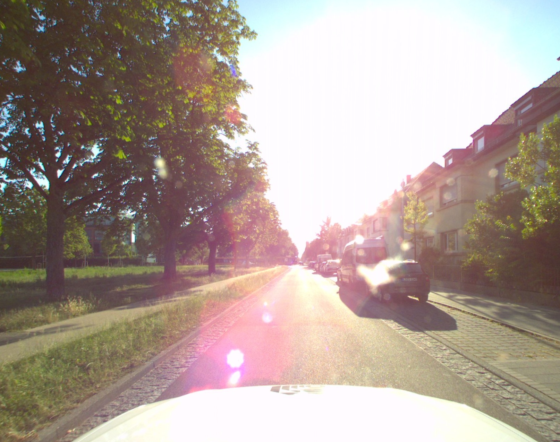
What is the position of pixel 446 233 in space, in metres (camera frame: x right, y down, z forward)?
(11.00, 0.85, 21.78)

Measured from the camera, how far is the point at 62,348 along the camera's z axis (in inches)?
205

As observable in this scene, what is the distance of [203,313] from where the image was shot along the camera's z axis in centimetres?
907

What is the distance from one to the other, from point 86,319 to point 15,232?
44.7 m

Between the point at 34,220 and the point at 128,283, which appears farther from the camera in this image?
the point at 34,220

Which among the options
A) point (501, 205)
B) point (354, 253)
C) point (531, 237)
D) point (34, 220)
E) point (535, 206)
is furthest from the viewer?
point (34, 220)

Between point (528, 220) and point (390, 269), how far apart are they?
13.5 feet

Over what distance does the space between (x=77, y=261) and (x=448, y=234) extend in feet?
251

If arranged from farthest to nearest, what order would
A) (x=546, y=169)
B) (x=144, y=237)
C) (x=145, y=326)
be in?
1. (x=144, y=237)
2. (x=546, y=169)
3. (x=145, y=326)

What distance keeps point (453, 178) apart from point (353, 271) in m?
9.49

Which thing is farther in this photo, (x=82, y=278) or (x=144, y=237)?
(x=144, y=237)

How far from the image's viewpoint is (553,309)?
8.36m

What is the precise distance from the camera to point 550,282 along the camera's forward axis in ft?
31.8

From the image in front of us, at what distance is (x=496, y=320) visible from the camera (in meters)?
7.54

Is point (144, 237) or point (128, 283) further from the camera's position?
point (144, 237)

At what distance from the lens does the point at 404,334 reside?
6575mm

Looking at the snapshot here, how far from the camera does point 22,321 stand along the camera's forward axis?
7.62 meters

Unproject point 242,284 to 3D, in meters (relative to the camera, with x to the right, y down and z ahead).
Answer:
(-1.93, 3.34, 17.56)

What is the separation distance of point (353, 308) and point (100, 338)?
689 cm

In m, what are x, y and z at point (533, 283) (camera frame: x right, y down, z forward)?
(7.86, 1.92, 9.95)

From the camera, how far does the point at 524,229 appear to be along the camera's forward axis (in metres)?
9.01

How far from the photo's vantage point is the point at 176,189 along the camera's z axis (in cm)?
1898

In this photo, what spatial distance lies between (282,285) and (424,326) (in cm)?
1491
